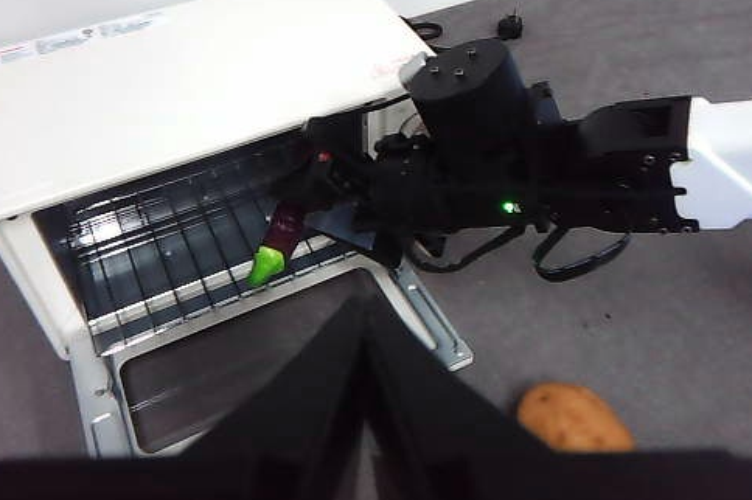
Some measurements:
Which way should the end effector shift to line up with the eggplant at (282, 239), left or right?
=> left
the depth at the eggplant at (282, 239)? No need to be exact.
=> 56 centimeters
